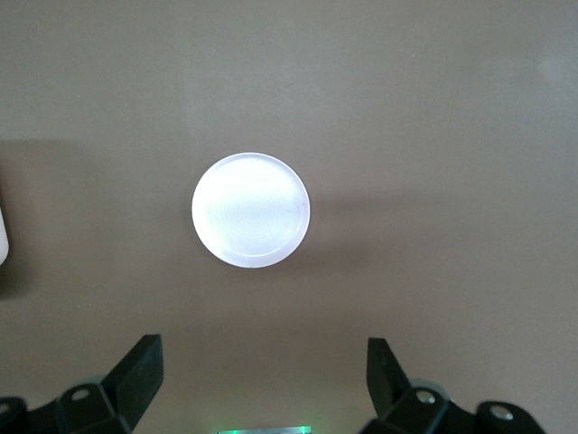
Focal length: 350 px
To fit around the plate at pixel (249, 208), the fingers should spread 18.5 centimetres.
